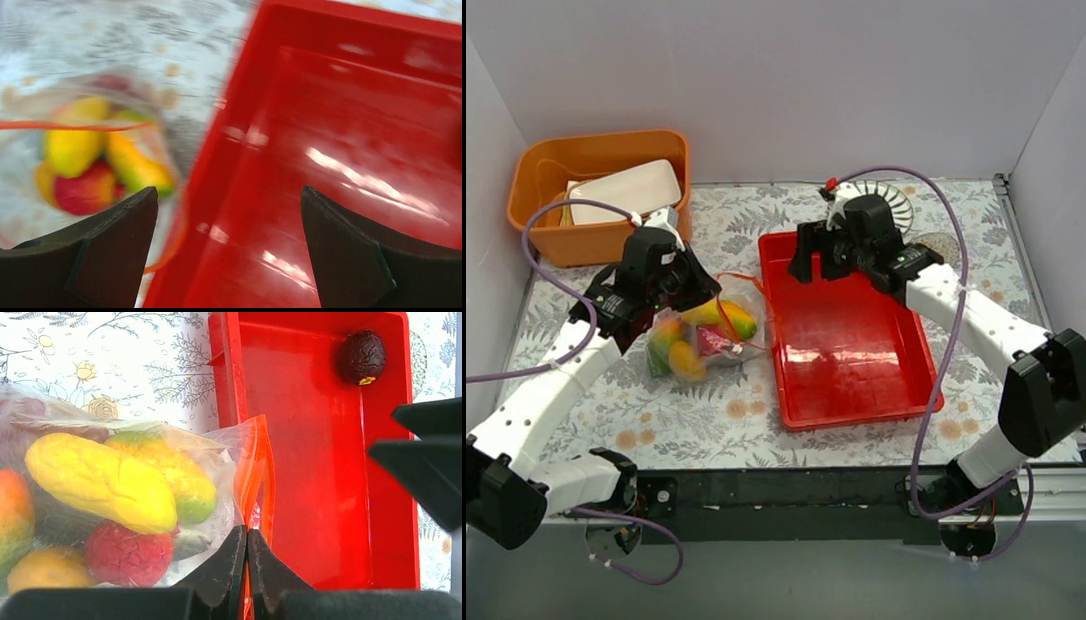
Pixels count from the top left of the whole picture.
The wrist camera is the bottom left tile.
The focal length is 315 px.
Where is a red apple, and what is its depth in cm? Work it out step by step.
Location: (128, 555)
Endpoints: (86, 547), (169, 564)
Size in the image = sqrt((169 - 86)^2 + (564 - 547)^2) = 85 px
Real size ≈ 6.3 cm
Distance = focal length * real size / size in the image = 315 * 6.3 / 85 = 23.3 cm
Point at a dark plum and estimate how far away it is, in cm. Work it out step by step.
Location: (362, 356)
Endpoints: (362, 330), (362, 384)
Size in the image = 384 - 330 = 54 px
Real size ≈ 7.1 cm
Distance = focal length * real size / size in the image = 315 * 7.1 / 54 = 41.4 cm
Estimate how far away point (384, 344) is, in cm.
44.5
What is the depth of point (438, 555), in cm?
65.2
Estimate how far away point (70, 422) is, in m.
0.277
